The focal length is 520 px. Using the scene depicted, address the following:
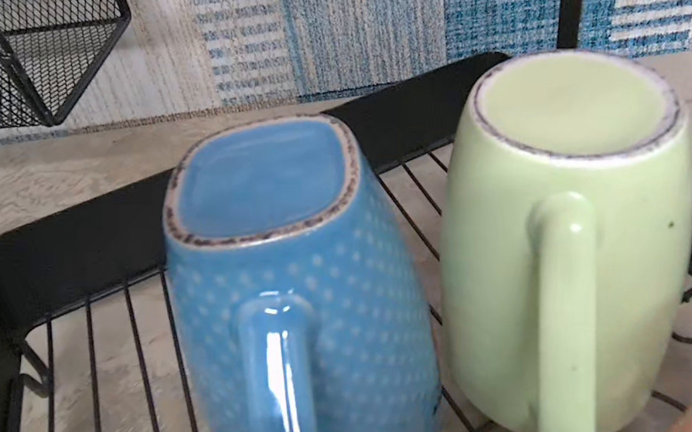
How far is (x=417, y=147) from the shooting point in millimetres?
310

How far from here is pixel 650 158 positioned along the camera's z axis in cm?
11.6

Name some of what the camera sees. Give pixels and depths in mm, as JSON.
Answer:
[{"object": "blue mug", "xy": [298, 277], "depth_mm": 122}, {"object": "pale-green mug", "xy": [564, 245], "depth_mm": 124}]

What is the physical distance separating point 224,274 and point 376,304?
1.58 inches

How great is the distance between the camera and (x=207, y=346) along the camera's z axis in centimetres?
12.7

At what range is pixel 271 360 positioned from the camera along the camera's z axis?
0.117 m

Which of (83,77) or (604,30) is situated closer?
(83,77)

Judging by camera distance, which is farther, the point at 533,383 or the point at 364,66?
the point at 364,66

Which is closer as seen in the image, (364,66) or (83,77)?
(83,77)

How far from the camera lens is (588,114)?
5.28 inches

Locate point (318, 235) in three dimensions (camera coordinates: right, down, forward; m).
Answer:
(-0.006, 0.004, 0.121)

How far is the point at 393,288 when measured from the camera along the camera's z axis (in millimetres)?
142

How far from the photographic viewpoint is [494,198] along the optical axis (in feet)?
0.464

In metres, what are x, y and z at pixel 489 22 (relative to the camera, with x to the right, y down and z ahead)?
(0.117, -0.148, 0.404)

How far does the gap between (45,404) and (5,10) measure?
0.928 ft

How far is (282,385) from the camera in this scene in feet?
0.382

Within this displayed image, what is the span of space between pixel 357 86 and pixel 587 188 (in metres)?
0.338

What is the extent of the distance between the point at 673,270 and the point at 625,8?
0.339 meters
